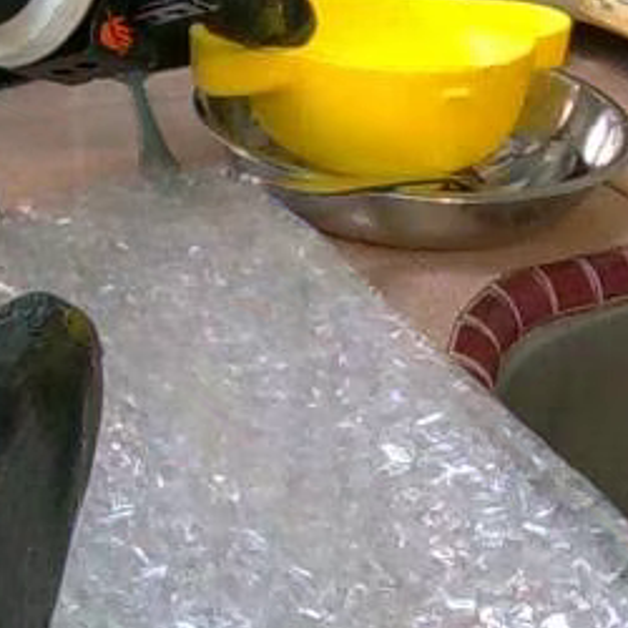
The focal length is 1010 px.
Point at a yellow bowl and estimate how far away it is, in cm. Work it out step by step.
Position in the image: (405, 86)
Edges: (195, 69), (525, 91)
Apparent span = √((525 − 195)² + (91 − 69)²) = 331 px
True span ≈ 11.1 cm
Distance from the camera = focal length × true span / apparent span = 1010 × 11.1 / 331 = 33.9 cm
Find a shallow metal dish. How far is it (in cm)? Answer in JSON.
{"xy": [573, 136], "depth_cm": 36.6}
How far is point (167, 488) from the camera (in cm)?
20.5
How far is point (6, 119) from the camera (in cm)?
41.7
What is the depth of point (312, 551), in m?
0.191
